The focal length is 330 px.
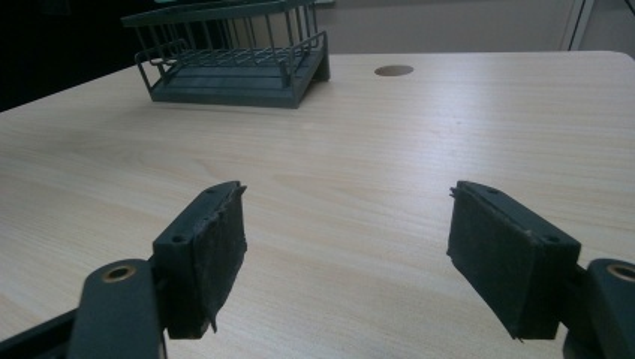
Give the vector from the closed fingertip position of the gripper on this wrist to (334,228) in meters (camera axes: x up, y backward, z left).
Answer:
(-0.020, -0.081, -0.002)

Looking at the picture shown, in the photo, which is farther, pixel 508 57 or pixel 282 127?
pixel 508 57

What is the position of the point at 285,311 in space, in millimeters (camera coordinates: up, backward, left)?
(-62, -152, 14)

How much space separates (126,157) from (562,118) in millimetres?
381

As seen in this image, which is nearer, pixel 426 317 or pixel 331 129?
pixel 426 317

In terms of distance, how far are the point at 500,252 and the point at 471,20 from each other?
5.488 feet

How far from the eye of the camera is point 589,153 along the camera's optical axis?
0.220 meters

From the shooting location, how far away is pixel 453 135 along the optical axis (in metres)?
0.263

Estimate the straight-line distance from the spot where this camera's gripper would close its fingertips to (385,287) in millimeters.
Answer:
65

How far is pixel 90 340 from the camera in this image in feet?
0.155

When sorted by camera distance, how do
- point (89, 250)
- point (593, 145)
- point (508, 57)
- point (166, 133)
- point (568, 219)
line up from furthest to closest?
1. point (508, 57)
2. point (166, 133)
3. point (593, 145)
4. point (89, 250)
5. point (568, 219)

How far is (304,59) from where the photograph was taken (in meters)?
0.378

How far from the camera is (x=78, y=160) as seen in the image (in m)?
0.310

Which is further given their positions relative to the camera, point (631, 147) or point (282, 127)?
point (282, 127)

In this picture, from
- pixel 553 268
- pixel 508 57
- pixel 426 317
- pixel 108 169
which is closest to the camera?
pixel 553 268

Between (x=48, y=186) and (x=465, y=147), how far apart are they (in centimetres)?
34.5

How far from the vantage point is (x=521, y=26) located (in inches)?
53.91

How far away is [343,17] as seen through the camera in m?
1.704

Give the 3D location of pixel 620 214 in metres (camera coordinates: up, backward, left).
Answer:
(-0.018, -0.171, -0.161)

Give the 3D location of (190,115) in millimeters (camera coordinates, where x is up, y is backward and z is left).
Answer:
(73, -366, 141)

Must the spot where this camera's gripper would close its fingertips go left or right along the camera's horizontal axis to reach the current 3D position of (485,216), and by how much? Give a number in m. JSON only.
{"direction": "right", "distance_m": 0.034}

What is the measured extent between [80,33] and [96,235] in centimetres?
83.2

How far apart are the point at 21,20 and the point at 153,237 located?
2.744ft

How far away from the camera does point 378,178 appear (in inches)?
8.96

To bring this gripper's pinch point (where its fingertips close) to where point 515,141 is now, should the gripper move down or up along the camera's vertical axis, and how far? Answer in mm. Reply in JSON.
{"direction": "up", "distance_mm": 38}

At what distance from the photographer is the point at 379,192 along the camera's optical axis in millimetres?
215

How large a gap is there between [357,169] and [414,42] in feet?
5.202
